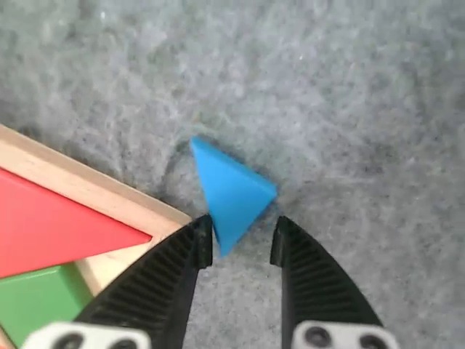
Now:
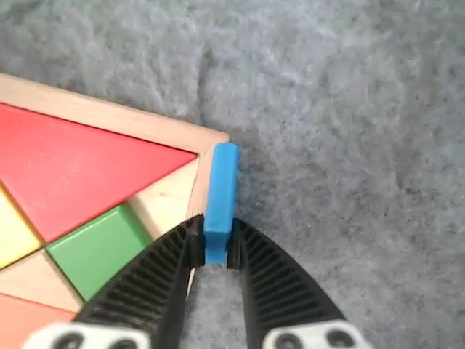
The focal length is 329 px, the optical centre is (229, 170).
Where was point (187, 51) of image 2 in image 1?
[162, 135]
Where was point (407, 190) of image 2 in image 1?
hidden
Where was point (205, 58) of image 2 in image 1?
[178, 149]
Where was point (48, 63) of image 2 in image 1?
[0, 103]
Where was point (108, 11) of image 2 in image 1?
[81, 69]
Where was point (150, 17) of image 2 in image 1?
[129, 89]
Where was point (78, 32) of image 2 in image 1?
[41, 80]
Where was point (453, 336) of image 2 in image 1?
out of view
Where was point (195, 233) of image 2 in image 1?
on the gripper
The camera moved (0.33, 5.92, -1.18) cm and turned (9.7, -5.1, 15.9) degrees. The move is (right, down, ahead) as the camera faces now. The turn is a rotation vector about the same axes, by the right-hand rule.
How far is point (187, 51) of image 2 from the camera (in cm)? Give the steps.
Same point in image 1: (162, 135)
Lens distortion: small
Corrected for the turn = (162, 135) rotated by (-9.7, 5.1, -15.9) degrees = (192, 206)
Disparity in y = 206 - 51 = 155 px
Pixels from centre = 206 - 170 = 36 px
Depth = (focal length * move down - pixels from centre * move ahead) / disparity = (329 * 5.92 - 36 * (-1.18)) / 155 = (1947.68 - (-42.48)) / 155 = 1990.16 / 155 = 12.8 cm
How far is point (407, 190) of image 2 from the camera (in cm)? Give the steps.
Same point in image 1: hidden, so can't triangulate
Depth by eye ~ 14.2 cm
